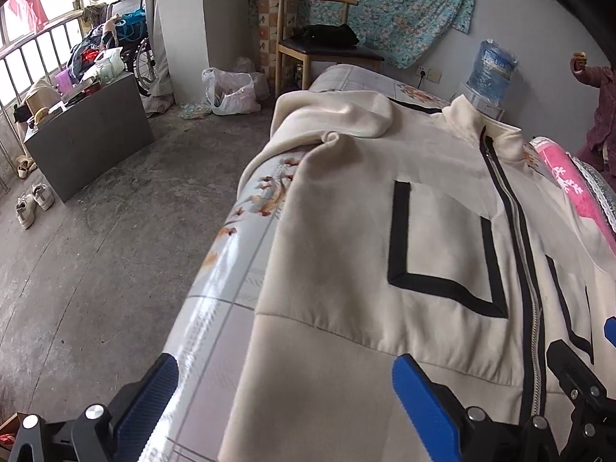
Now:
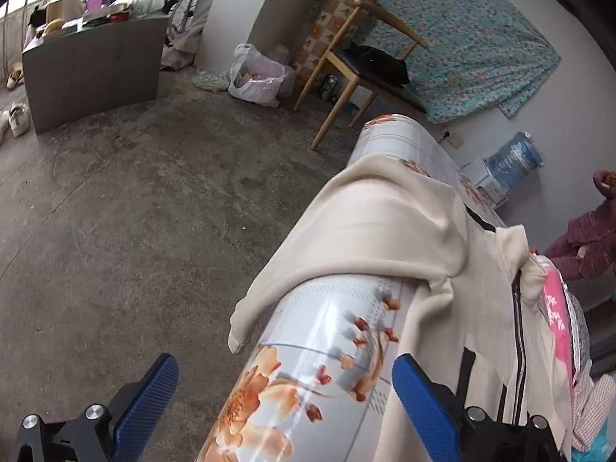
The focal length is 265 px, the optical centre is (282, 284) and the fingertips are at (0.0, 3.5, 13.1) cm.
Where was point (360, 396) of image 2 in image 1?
[265, 213]
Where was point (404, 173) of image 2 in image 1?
[311, 95]
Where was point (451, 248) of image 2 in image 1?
[361, 122]
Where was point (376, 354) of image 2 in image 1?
[279, 189]
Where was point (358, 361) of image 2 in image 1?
[263, 196]
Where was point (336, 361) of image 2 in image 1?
[248, 202]
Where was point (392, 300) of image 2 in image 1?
[294, 161]
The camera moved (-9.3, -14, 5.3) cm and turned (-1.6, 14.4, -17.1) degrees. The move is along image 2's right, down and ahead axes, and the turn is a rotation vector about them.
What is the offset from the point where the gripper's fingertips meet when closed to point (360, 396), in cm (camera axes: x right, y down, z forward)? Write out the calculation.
Match in image 1: (265, 213)
Lens distortion: large, but it has little effect on this depth
With the camera's turn undone = (265, 213) rotated by (1.6, -14.4, 17.1) degrees = (221, 190)
Disparity in y = 190 − 396 = -206 px
Pixels from centre = 190 − 284 = -94 px
Depth = (focal length × move down − pixels from centre × move ahead) / disparity = (265 × (-14) − (-94) × 5.3) / (-206) = (-3710 − (-498.2)) / (-206) = -3211.8 / (-206) = 15.6 cm
Right of the camera ≈ 5.1 cm
Down from the camera ≈ 7.3 cm
From the fingertips = (right, down, depth) − fingertips = (5.1, 7.3, 15.6) − (0.0, 3.5, 13.1) = (5.1, 3.8, 2.5) cm
If I closed now, would that point be between the fingertips? no
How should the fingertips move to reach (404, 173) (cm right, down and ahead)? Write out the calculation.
Match in image 1: (311, 95)
Lens distortion: large, but it has little effect on this depth
With the camera's turn undone = (311, 95) rotated by (1.6, -14.4, 17.1) degrees = (301, 95)
Disparity in x = 301 − 404 = -103 px
Pixels from centre = 301 − 282 = 19 px
Depth = (focal length × move right − pixels from centre × move ahead) / disparity = (265 × (-9.3) − 19 × 5.3) / (-103) = (-2464.5 − 100.7) / (-103) = -2565.2 / (-103) = 24.9 cm
Right of the camera ≈ 13.4 cm
Down from the camera ≈ -12.2 cm
From the fingertips = (right, down, depth) − fingertips = (13.4, -12.2, 24.9) − (0.0, 3.5, 13.1) = (13.4, -15.7, 11.8) cm
If I closed now, would that point be between the fingertips? no
